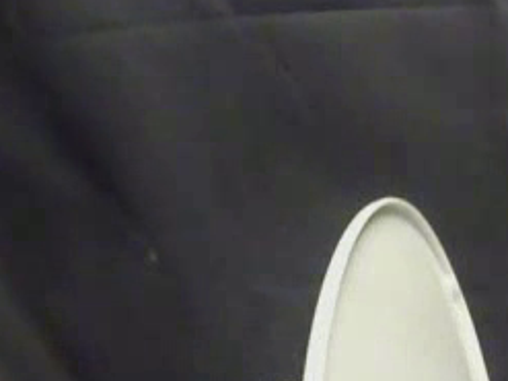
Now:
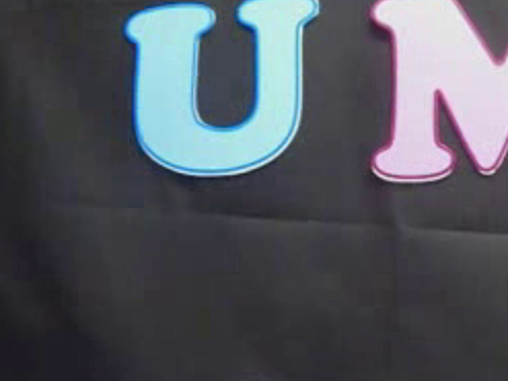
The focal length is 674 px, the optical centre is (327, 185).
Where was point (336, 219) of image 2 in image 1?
[416, 3]
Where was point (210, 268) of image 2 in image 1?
[269, 87]
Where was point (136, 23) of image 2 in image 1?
out of view
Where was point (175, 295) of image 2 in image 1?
[230, 127]
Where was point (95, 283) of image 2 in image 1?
[130, 126]
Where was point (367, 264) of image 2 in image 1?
[466, 62]
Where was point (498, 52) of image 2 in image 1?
out of view
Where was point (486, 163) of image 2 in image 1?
out of view
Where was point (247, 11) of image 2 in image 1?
out of view
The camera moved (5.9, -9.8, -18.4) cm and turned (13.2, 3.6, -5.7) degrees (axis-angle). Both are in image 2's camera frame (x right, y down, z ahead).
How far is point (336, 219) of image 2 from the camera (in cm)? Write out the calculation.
In image 1: (416, 3)
Lens distortion: too large to triangulate
Depth by eye ≈ 94.9 cm
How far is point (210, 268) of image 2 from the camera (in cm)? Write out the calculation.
In image 1: (269, 87)
Lens distortion: too large to triangulate
Depth by eye ≈ 98.1 cm
